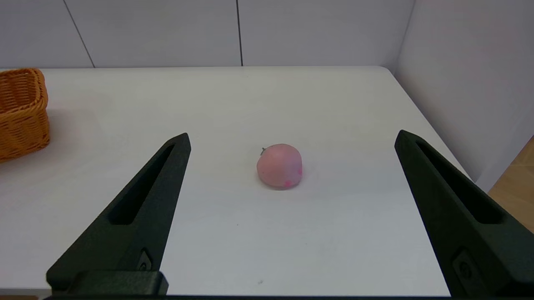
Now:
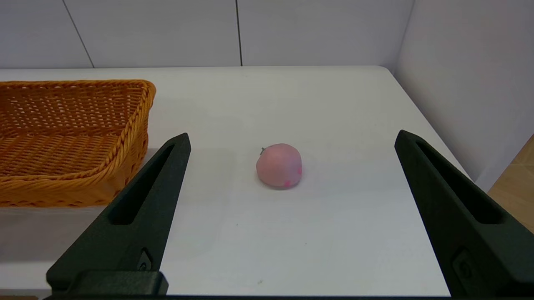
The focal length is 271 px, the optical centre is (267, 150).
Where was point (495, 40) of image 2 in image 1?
[496, 40]
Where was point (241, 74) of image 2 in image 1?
[241, 74]
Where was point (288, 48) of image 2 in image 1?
[288, 48]
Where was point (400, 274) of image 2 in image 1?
[400, 275]
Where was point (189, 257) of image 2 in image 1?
[189, 257]
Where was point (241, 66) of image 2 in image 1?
[241, 65]
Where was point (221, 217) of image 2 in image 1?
[221, 217]
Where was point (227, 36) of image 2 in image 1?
[228, 36]
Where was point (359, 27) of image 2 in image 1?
[359, 27]
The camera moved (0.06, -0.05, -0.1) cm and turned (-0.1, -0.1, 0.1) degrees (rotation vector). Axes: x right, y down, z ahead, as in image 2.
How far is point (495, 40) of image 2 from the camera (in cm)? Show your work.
In image 1: (496, 40)
Lens distortion: small
With the camera's turn undone = (496, 40) rotated by (0.1, 0.1, -0.1) degrees = (497, 39)
Parallax in x = 497 - 495 = 2 px, too small to triangulate
Depth ≈ 36.6 cm
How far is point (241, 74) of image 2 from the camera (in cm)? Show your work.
In image 1: (241, 74)
Lens distortion: small
With the camera's turn undone = (241, 74) rotated by (0.1, 0.1, -0.1) degrees = (241, 74)
Parallax in x = 241 - 241 = 0 px, too small to triangulate
Depth ≈ 65.5 cm
